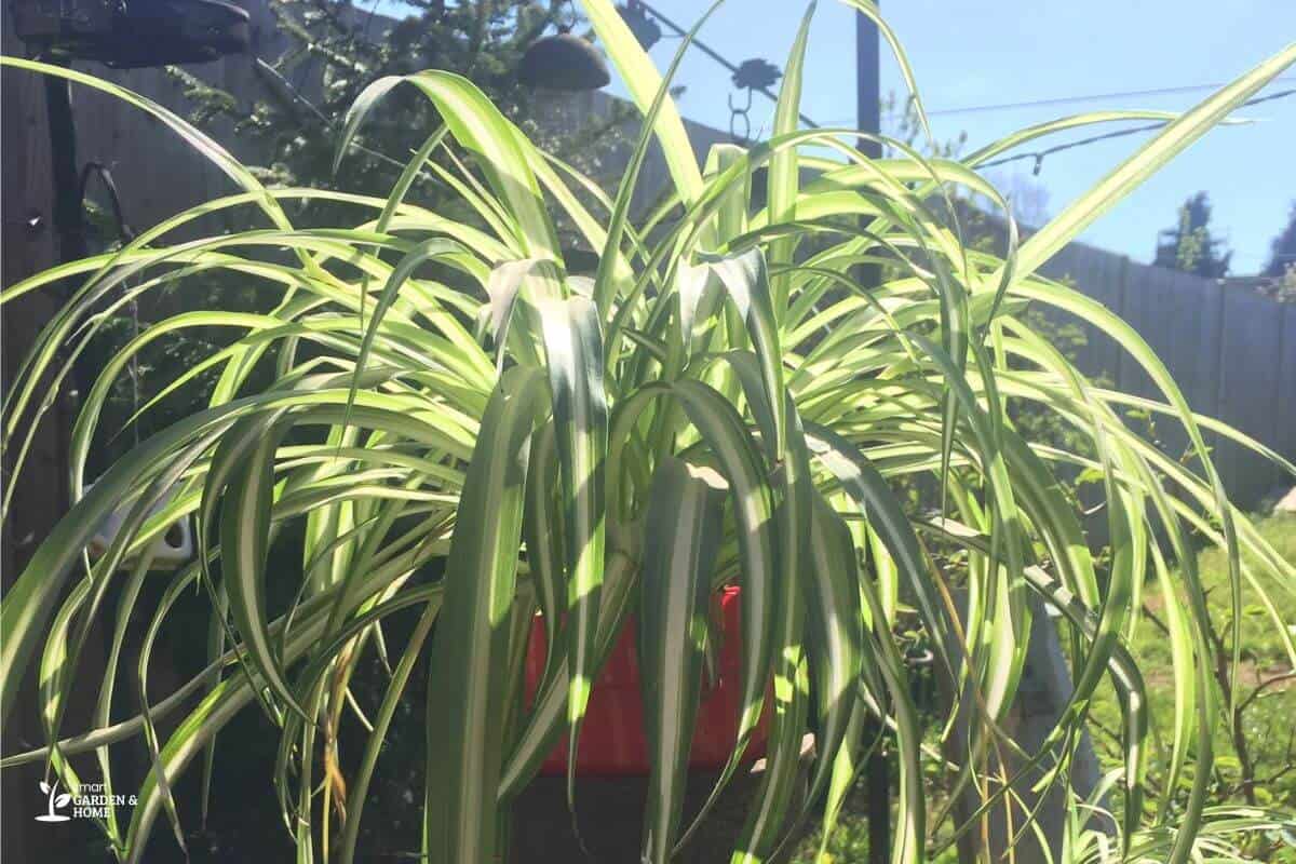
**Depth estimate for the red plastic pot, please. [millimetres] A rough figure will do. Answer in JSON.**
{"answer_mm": 1221}

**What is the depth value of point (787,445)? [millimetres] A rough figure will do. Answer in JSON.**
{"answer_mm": 1121}

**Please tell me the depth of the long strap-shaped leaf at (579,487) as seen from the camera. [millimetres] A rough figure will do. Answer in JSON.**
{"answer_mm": 1100}

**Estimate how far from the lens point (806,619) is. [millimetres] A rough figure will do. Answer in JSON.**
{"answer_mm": 1142}

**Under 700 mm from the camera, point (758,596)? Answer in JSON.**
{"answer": false}

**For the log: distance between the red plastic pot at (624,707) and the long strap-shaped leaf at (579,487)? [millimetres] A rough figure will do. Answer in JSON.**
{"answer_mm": 200}

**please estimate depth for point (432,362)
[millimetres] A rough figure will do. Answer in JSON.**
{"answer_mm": 1247}

